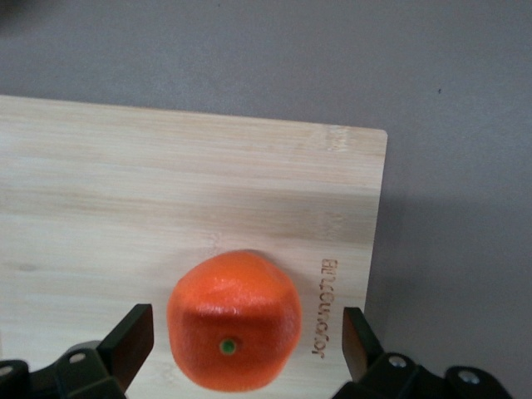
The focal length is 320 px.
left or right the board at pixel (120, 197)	left
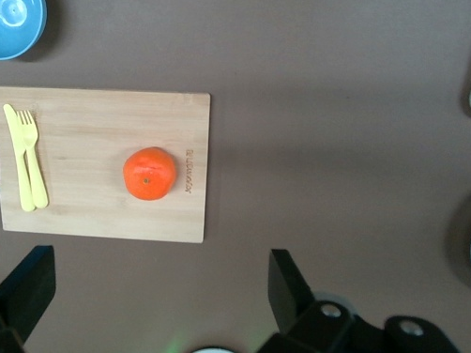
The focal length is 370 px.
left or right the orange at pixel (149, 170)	left
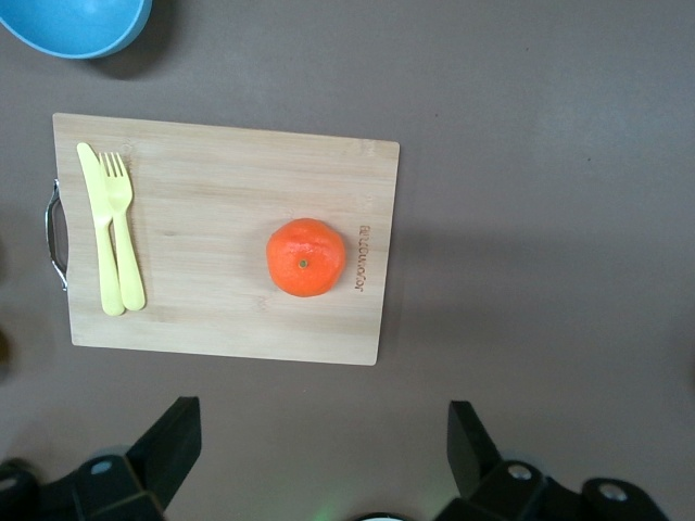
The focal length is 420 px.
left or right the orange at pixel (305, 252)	left
